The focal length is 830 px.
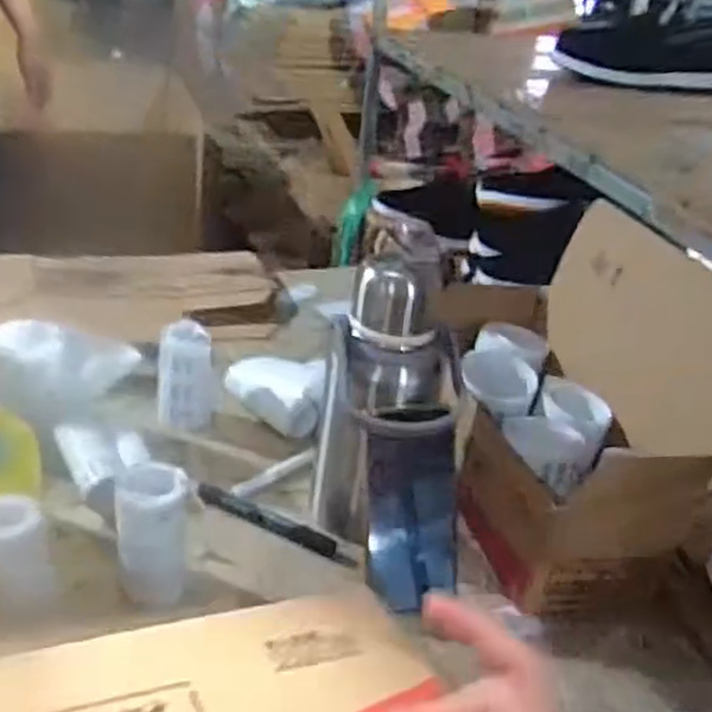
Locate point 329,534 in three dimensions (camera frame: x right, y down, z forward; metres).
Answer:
(-0.022, 0.150, 0.694)

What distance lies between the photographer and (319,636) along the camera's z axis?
1.139 ft

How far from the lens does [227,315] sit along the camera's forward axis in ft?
3.48

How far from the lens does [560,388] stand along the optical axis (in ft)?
2.61

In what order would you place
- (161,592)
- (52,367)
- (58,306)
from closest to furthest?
(161,592)
(52,367)
(58,306)

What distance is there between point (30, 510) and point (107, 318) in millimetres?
479

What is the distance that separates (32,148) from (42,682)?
2290 mm

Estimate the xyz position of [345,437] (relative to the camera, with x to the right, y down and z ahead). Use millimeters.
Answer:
(-8, 67, 684)

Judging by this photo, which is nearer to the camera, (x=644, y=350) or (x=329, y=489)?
(x=329, y=489)

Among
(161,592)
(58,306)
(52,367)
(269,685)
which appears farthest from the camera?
(58,306)

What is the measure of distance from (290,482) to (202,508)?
0.278ft

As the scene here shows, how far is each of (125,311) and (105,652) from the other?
2.515 feet

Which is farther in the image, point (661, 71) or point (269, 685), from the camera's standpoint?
point (661, 71)

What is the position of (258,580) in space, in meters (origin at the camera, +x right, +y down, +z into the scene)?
(-0.082, 0.189, 0.694)

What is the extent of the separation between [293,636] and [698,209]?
48.4 centimetres

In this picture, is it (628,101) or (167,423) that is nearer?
(167,423)

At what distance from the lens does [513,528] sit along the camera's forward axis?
66.8 centimetres

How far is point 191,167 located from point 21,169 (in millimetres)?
474

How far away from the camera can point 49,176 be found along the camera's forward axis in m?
2.36

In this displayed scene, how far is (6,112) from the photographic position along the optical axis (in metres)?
2.01

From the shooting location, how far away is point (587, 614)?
25.43 inches

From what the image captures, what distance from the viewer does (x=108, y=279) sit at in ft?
3.71

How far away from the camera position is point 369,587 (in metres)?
0.68
